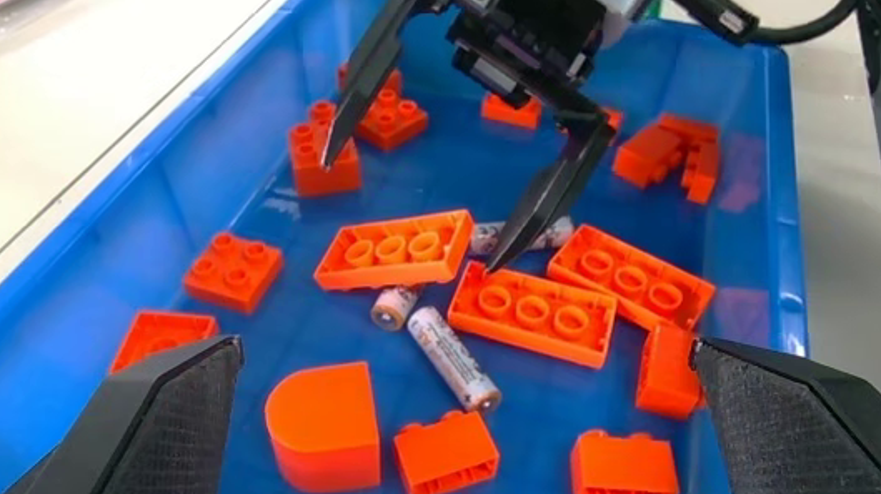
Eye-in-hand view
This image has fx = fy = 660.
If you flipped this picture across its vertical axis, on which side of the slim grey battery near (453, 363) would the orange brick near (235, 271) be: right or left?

Right

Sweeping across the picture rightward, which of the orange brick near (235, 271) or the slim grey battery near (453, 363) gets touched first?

The orange brick

